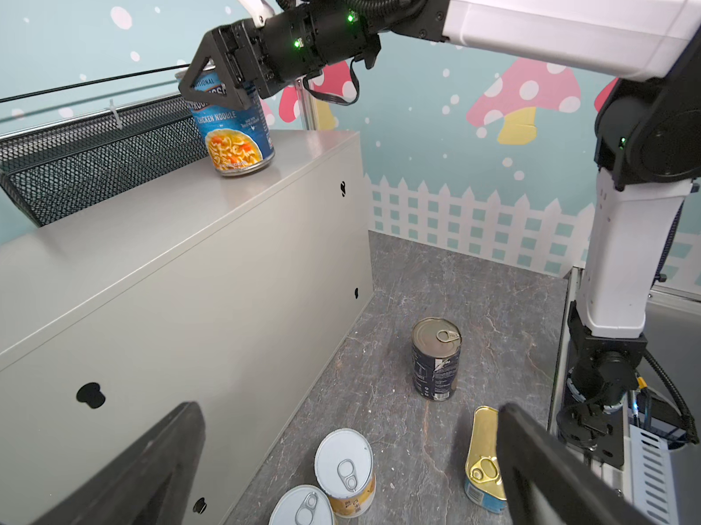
i need the depth for the spot at (x=199, y=190)
Round it. approximately 36 cm
Compute the depth of the spot at (x=5, y=335) in camera coordinates. Round it. approximately 20 cm
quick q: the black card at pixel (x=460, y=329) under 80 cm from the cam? I don't see the black card anywhere in the frame.
